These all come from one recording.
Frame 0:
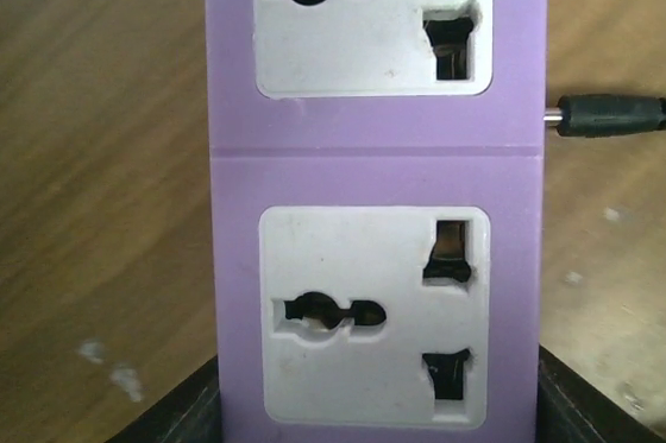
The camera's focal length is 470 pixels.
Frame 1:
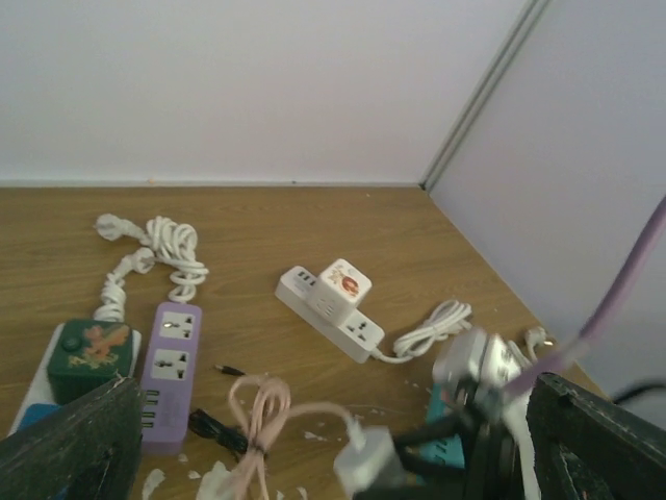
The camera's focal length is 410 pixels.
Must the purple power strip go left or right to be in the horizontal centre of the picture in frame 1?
right
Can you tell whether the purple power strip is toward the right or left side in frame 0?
right
